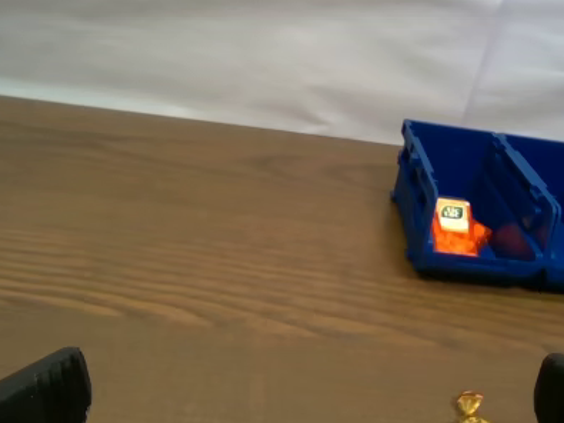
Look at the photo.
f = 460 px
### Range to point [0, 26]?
About 564 millimetres.

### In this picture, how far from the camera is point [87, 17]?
About 550 millimetres.

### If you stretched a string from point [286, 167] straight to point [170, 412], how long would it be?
About 323 millimetres.

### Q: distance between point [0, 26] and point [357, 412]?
About 587 millimetres.

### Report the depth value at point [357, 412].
About 280 millimetres.

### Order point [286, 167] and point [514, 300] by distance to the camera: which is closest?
Point [514, 300].

